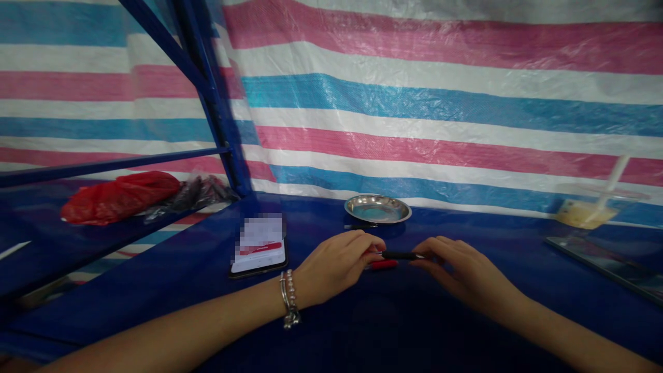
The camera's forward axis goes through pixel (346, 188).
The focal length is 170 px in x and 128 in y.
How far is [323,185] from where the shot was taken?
0.482 meters

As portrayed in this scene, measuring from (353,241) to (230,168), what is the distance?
453 mm

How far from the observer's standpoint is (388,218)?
0.378 m

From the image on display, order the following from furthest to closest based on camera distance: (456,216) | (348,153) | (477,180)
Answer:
(456,216), (477,180), (348,153)

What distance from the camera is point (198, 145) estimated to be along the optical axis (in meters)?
0.498

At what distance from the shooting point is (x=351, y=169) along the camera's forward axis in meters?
0.425

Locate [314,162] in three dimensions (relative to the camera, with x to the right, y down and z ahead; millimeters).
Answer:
(-87, -96, 465)

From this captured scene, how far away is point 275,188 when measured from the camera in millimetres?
503

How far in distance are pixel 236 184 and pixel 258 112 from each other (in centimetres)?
26.6

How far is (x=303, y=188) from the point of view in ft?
1.694

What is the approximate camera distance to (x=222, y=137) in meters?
0.417

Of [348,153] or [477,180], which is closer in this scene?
[348,153]

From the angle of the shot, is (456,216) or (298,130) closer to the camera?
(298,130)

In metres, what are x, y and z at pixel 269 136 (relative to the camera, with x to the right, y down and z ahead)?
(-0.199, -0.183, 0.443)

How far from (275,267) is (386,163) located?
349mm

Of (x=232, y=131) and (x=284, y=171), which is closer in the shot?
(x=232, y=131)

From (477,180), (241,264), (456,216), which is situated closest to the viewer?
(241,264)

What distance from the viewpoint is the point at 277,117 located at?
41.8cm

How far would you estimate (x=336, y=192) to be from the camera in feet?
1.581

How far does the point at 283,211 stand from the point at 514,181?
2.106ft

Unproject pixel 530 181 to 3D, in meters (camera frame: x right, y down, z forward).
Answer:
(0.462, -0.023, 0.422)

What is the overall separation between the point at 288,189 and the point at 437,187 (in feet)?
1.385

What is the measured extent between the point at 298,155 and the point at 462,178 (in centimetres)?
43.5
